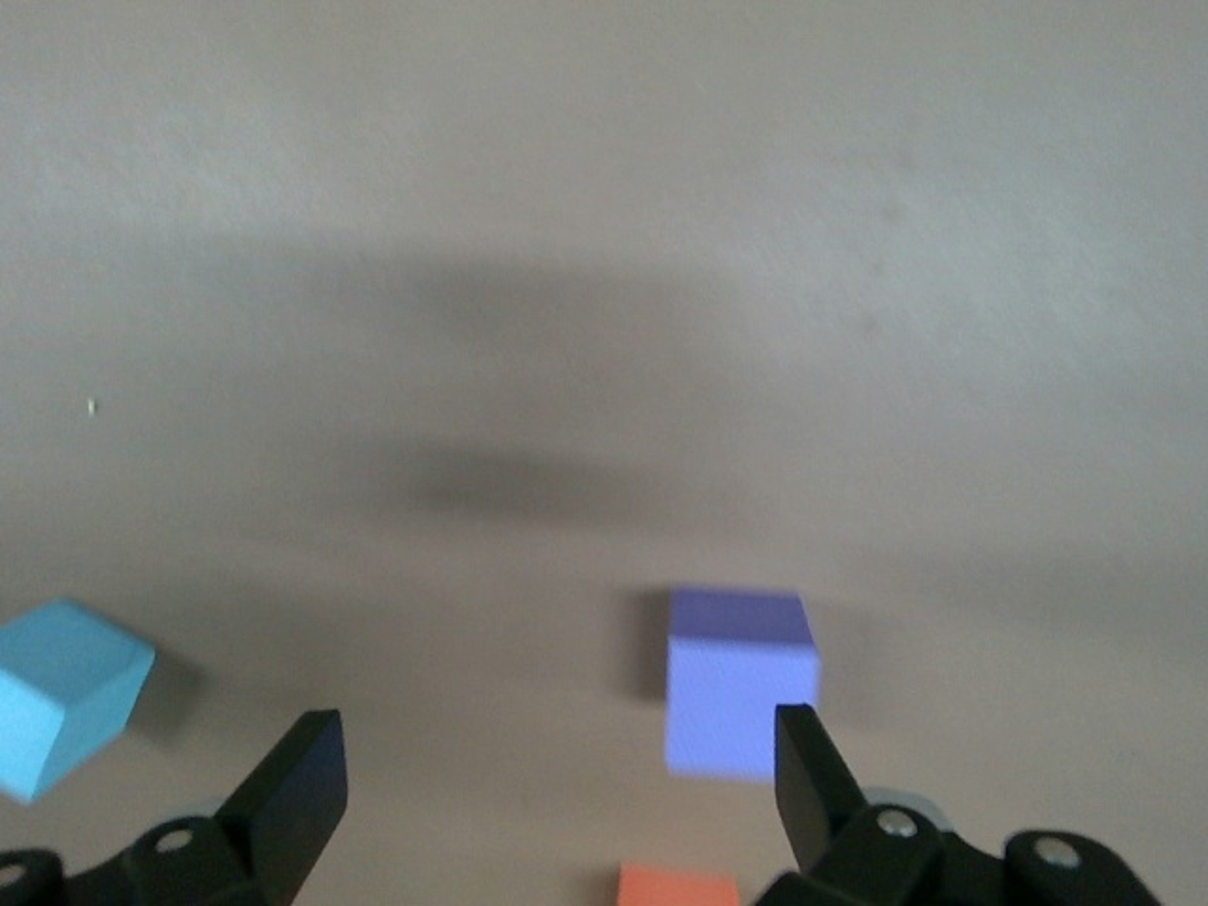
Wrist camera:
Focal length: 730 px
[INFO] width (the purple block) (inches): 2.4
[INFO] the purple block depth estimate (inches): 11.8
